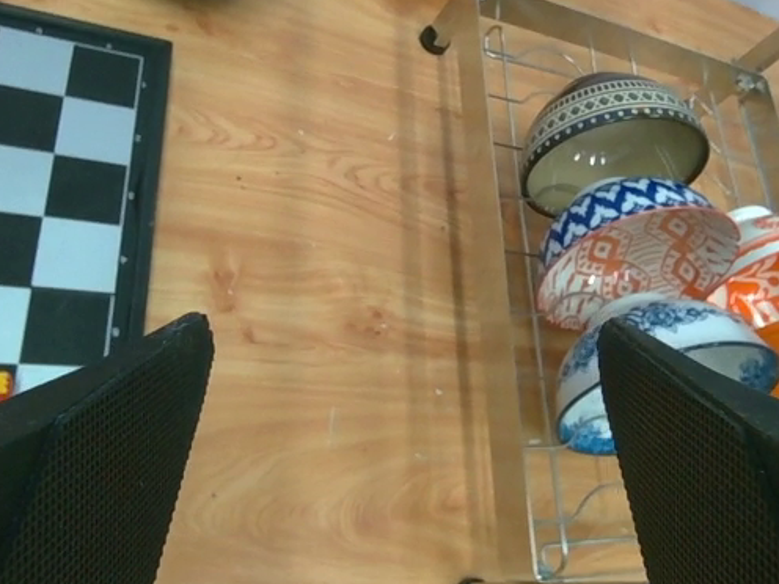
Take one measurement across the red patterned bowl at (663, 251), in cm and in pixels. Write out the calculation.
Actual size ≈ 11.4 cm
Edge pixels: (539, 289), (738, 239)
Apparent size = √((738 − 539)² + (289 − 239)²) = 205 px
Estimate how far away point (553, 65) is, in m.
0.566
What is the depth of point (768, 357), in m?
0.337
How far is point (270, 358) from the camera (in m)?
0.367
